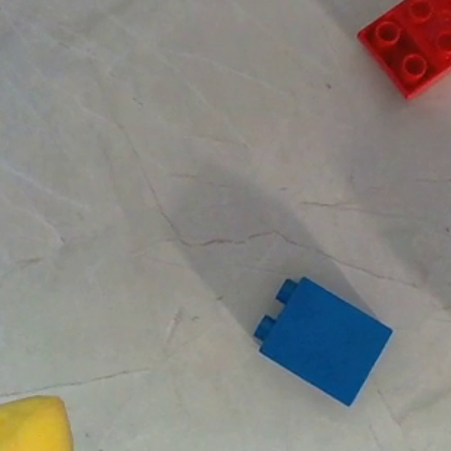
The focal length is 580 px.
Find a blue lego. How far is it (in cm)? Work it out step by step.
Location: (323, 340)
Endpoints: (280, 314), (371, 368)
Size in pixels = sqrt((371 - 280)^2 + (368 - 314)^2) = 106 px
Real size ≈ 3.8 cm
Depth = focal length * real size / size in pixels = 580 * 3.8 / 106 = 20.8 cm
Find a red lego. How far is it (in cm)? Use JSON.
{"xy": [432, 31], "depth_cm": 22.0}
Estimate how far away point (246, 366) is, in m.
0.22
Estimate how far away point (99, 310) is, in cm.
22.1
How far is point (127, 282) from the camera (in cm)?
22.3
